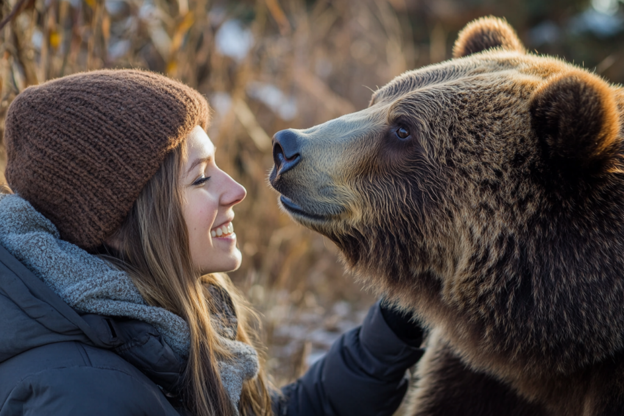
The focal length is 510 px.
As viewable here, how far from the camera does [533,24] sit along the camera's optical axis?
10.6m

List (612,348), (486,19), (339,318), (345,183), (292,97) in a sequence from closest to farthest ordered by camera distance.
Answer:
(612,348) → (345,183) → (486,19) → (339,318) → (292,97)

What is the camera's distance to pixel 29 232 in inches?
65.1

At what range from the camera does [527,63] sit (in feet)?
7.01

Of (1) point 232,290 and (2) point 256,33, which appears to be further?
(2) point 256,33

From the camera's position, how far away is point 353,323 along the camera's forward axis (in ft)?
15.5

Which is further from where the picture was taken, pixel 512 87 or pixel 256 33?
pixel 256 33

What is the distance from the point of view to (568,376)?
1813 millimetres

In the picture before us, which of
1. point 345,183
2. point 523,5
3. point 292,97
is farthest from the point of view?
point 523,5

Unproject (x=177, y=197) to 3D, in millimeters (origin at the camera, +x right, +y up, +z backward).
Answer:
(-495, 40, -1866)

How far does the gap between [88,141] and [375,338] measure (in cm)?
147

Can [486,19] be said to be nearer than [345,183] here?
No

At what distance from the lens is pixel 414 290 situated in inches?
82.7

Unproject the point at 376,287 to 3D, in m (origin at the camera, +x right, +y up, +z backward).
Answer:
(0.28, -0.34, -2.20)

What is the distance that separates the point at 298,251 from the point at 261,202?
2.59 feet

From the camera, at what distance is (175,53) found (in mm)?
3430

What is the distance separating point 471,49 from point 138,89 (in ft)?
5.41

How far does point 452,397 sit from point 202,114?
1670mm

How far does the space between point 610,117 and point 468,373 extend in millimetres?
1271

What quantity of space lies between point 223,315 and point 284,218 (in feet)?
8.35

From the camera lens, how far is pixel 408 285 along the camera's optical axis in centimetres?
211

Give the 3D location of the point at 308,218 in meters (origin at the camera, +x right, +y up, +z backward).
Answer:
(-0.02, -0.04, -2.05)

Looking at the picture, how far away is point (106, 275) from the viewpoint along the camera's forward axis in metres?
1.67
